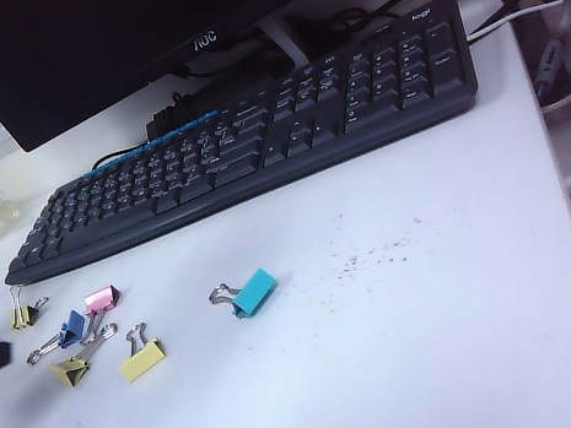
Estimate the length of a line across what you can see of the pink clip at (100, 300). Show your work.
True span ≈ 2.6 cm
Endpoints: (86, 306), (119, 293)
Span in pixels = √((119 − 86)² + (306 − 293)²) = 35 px
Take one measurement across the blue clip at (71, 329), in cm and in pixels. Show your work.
True span ≈ 2.6 cm
Endpoints: (67, 346), (77, 312)
Span in pixels = √((77 − 67)² + (346 − 312)²) = 35 px
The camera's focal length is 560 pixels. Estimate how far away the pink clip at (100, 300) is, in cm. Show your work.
Depth = focal length × true span / span in pixels = 560 × 2.6 / 35 = 41.6 cm
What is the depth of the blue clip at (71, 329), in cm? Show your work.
Depth = focal length × true span / span in pixels = 560 × 2.6 / 35 = 41.6 cm
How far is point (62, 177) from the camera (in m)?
0.783
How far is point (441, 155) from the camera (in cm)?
31.9
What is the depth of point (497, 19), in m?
0.407
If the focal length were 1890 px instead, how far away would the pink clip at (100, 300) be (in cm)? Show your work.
Depth = focal length × true span / span in pixels = 1890 × 2.6 / 35 = 140.4 cm
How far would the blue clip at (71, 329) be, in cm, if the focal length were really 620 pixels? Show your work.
Depth = focal length × true span / span in pixels = 620 × 2.6 / 35 = 46.1 cm
